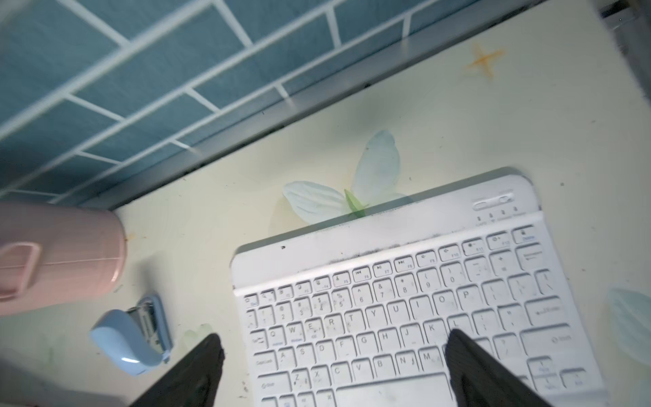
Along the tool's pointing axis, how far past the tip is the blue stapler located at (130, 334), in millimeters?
67
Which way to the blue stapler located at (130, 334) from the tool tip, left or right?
left
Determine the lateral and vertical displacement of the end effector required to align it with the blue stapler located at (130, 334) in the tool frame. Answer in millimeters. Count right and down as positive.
[-171, 87]
